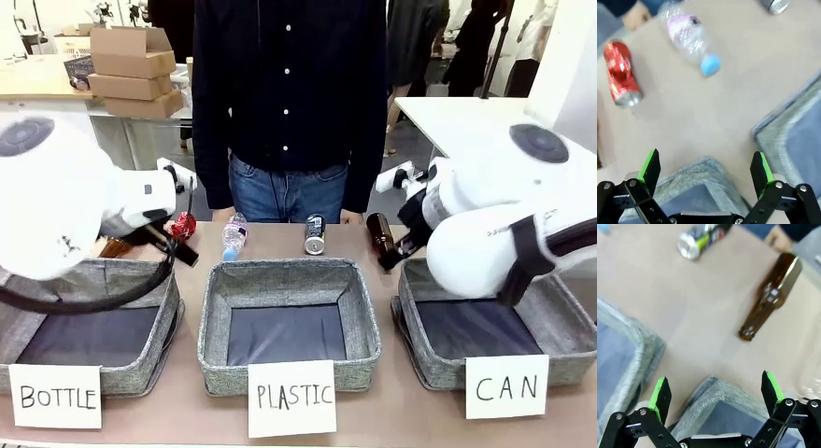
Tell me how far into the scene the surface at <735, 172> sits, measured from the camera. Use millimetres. roughly 271 mm
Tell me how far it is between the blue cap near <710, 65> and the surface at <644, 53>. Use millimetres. roughly 150 mm
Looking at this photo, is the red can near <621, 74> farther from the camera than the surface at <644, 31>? no
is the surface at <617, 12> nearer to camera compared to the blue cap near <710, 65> no
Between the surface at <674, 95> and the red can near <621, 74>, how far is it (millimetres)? roughly 104 mm
